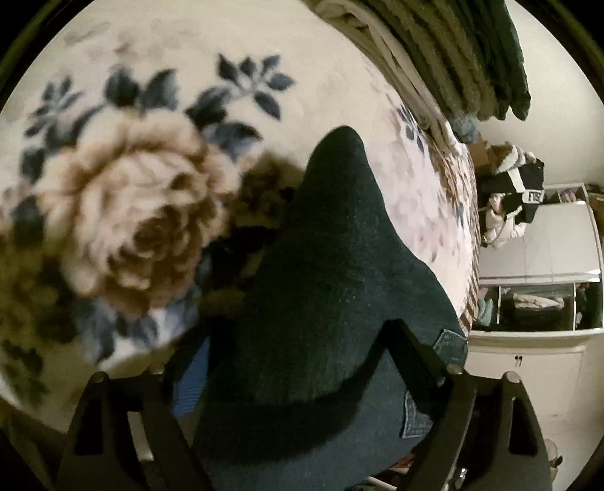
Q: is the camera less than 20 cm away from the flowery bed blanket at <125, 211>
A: Yes
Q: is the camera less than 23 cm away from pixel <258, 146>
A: Yes
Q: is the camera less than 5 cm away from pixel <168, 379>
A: No
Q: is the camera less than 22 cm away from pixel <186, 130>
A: Yes
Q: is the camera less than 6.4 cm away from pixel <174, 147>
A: No
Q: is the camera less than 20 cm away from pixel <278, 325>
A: Yes
